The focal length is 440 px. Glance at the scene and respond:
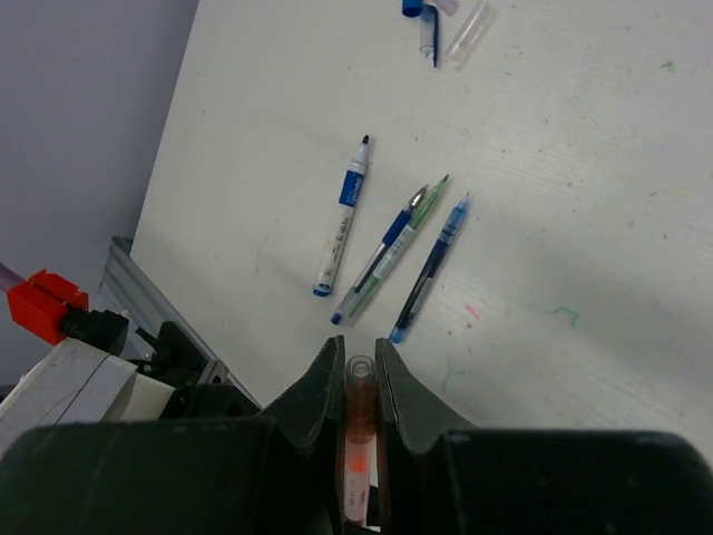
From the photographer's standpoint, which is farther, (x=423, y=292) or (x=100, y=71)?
(x=100, y=71)

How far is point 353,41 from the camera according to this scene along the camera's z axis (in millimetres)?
373

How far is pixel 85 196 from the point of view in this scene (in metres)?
0.583

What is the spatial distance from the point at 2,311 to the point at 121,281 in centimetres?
15.7

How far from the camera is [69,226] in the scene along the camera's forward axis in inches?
23.16

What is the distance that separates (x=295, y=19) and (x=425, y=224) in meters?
0.255

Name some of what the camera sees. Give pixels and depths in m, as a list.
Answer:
- table [579, 223]: 0.261 m

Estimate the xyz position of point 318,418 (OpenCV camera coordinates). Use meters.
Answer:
(-0.009, 0.026, 0.080)

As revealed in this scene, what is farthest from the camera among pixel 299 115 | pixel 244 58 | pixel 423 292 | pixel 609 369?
pixel 244 58

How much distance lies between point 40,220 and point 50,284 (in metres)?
0.524

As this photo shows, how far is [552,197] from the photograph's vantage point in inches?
10.69

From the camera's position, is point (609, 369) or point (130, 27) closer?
point (609, 369)

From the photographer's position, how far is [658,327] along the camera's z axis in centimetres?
23.6

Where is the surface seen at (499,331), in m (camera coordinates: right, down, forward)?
(0.089, 0.038, 0.290)

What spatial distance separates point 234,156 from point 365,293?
0.773 feet

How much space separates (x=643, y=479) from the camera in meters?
0.031

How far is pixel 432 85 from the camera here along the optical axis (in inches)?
12.79

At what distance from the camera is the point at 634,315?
0.243 m
